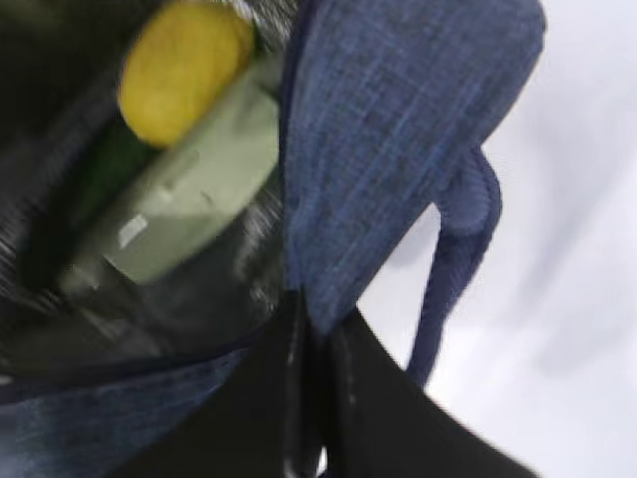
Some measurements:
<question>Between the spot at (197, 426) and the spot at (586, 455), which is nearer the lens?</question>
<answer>the spot at (197, 426)</answer>
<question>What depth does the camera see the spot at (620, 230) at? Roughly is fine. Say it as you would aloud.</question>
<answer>two hundred ninety-six millimetres</answer>
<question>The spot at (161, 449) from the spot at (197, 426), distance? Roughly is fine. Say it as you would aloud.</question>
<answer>six millimetres</answer>
